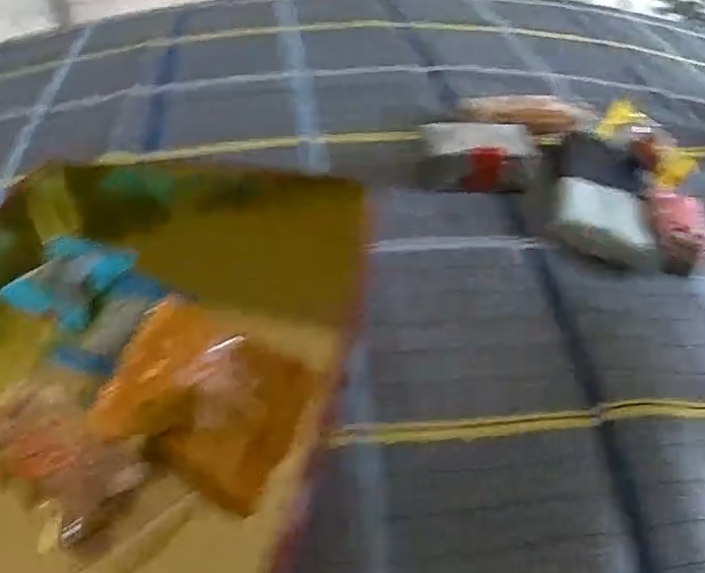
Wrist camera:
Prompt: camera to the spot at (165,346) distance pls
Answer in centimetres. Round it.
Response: 23 cm

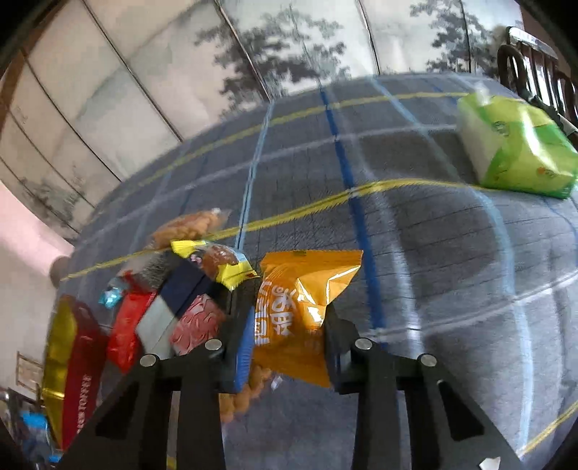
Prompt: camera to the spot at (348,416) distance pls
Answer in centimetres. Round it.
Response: 10 cm

